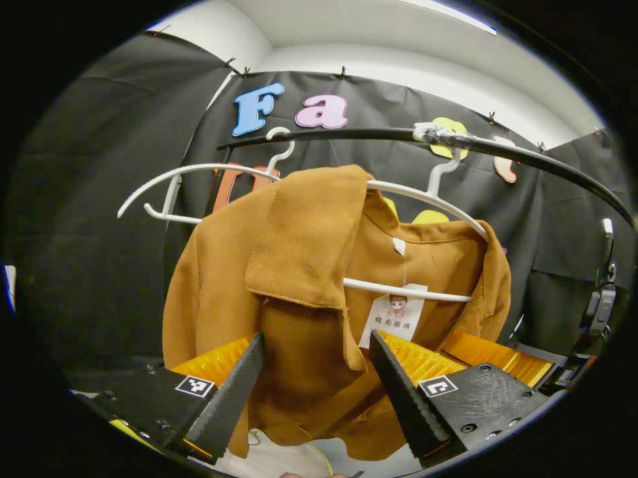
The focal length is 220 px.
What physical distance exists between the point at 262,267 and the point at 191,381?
0.083 m

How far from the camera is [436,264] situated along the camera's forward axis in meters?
0.182

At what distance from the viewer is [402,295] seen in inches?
6.81

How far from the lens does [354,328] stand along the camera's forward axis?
183 millimetres

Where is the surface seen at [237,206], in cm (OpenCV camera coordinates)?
(-5.6, -2.5, 13.6)

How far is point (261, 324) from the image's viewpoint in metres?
0.140

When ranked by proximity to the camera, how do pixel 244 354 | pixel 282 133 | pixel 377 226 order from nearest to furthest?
pixel 244 354 < pixel 377 226 < pixel 282 133

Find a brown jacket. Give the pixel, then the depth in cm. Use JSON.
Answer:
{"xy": [295, 252], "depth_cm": 12.0}

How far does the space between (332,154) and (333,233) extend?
64.9 cm

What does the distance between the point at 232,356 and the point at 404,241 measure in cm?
17.8

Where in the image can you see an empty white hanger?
(175,174)

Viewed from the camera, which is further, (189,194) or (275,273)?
(189,194)

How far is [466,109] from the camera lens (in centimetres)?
57.5

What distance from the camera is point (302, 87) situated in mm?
709

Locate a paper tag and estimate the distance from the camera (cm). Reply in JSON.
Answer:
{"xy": [395, 312], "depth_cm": 17.9}

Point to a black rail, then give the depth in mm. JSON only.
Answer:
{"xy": [361, 135], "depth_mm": 198}

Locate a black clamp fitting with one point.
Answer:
(604, 299)

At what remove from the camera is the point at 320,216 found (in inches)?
4.92

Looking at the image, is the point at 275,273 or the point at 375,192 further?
the point at 375,192

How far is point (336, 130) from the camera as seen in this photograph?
214 mm

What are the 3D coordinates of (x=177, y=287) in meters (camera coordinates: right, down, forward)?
(-0.107, 0.041, 0.132)

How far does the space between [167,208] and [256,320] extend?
16.0 cm
